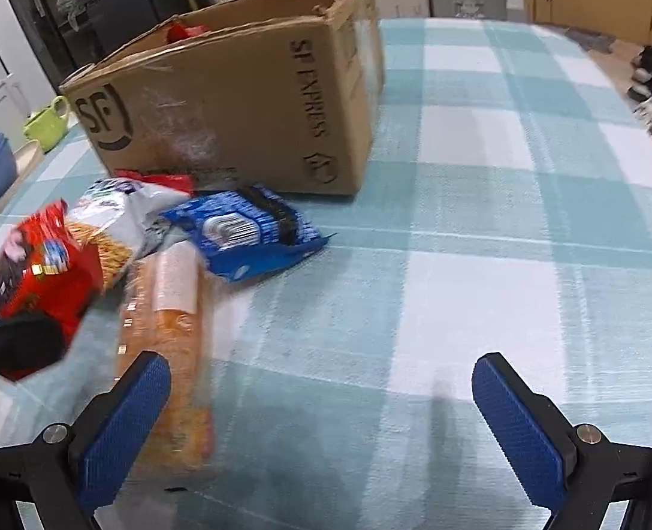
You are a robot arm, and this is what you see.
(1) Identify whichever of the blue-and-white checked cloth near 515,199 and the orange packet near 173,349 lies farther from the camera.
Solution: blue-and-white checked cloth
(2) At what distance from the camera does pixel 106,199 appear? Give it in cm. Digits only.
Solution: 21.5
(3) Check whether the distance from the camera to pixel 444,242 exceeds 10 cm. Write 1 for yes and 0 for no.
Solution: 1
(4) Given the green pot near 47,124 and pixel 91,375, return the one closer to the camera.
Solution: pixel 91,375
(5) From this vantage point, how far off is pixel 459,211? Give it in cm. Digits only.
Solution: 22.0
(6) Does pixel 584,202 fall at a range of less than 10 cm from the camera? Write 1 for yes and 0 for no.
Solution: 0
